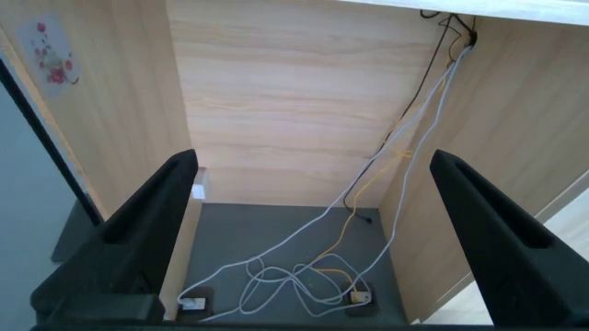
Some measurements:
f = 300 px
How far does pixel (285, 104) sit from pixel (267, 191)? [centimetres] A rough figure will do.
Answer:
I'd say 40 cm.
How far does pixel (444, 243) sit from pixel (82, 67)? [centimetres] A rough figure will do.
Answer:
I'd say 88 cm.
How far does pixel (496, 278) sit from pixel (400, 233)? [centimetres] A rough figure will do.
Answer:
I'd say 107 cm.
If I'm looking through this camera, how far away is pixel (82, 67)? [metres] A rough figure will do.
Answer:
Its depth is about 0.40 m.
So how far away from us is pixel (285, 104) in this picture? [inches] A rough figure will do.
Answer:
Close to 36 in.
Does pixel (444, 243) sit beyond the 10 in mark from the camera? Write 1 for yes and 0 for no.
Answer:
1
